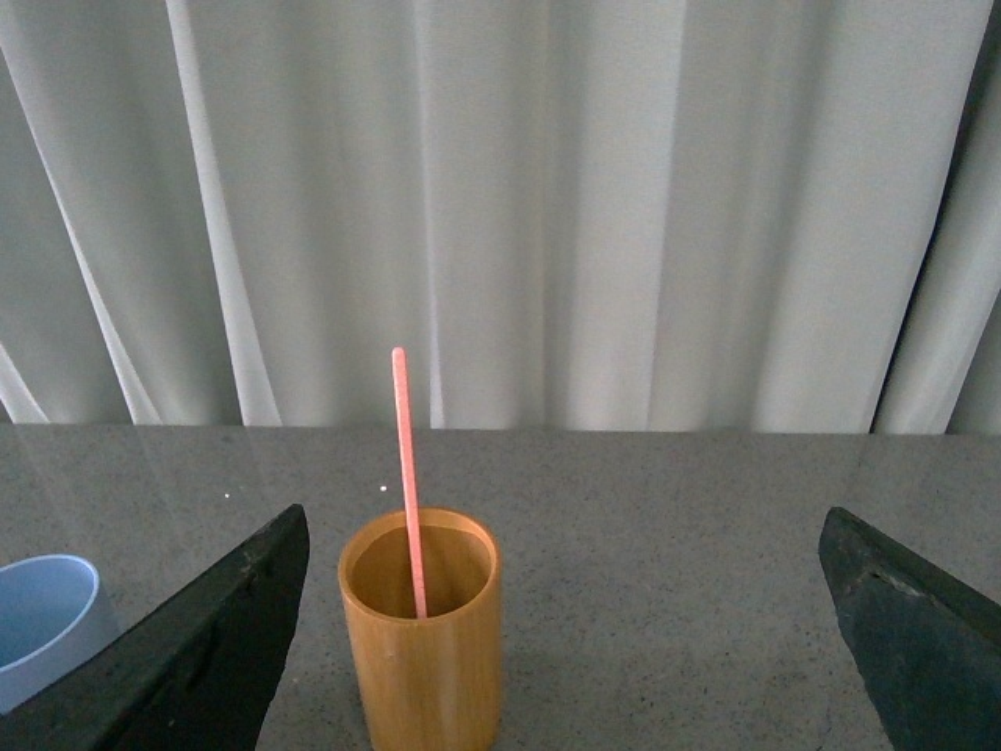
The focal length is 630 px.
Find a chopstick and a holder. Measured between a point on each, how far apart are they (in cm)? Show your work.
Chopstick: pixel (407, 468), depth ~ 33.4 cm
Holder: pixel (421, 629), depth ~ 28.1 cm
Difference across the image ~ 6.8 cm
Depth difference = 33.4 - 28.1 = 5.3 cm
Total distance = sqrt(difference across the image**2 + depth difference**2) = sqrt(6.8**2 + 5.3**2) = 8.6 cm
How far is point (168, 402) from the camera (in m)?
0.655
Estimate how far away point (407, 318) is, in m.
0.621
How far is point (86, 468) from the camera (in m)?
0.604
